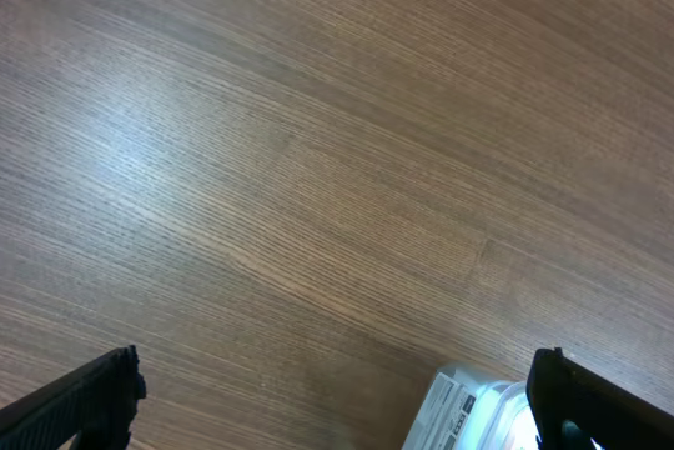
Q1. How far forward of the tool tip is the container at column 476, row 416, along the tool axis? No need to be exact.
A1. 8 centimeters

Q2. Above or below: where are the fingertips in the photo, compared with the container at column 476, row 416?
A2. above

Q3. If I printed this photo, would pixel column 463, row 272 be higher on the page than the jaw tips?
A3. yes

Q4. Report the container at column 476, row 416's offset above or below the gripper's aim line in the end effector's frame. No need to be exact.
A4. down: 11 centimeters

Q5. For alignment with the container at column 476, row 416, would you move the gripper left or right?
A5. right

